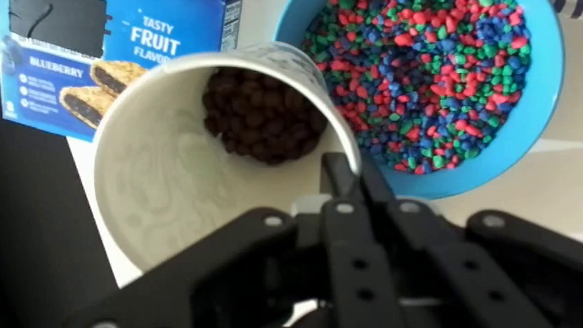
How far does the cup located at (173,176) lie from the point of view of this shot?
8.1 in
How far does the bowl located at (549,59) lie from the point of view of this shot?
12.1 in
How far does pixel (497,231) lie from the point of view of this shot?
4.8 in
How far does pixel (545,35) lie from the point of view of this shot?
12.0 in
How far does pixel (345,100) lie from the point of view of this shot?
14.7 in
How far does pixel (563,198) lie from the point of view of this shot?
15.9 in
